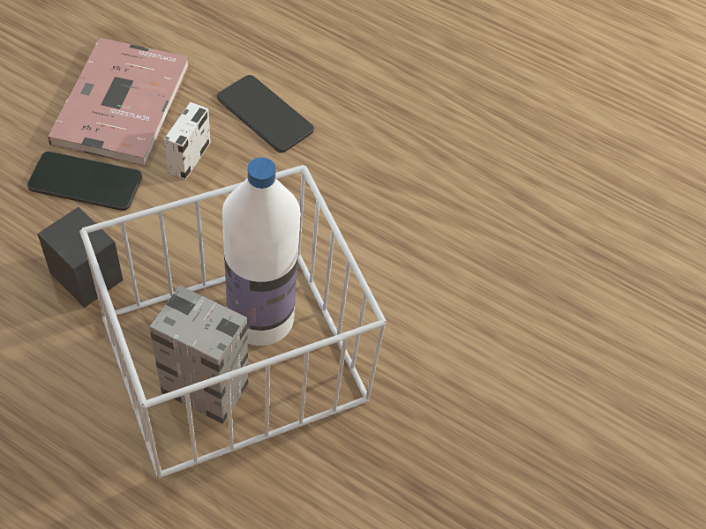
The distance between the camera and the box at (199, 350) comes out to 3.5 feet.
Comparing how far pixel (180, 341) and the phone at (266, 113) are from the camera, the nearer is pixel (180, 341).
Measured from the camera, the closer of the book at (119, 101) and pixel (44, 382) is pixel (44, 382).
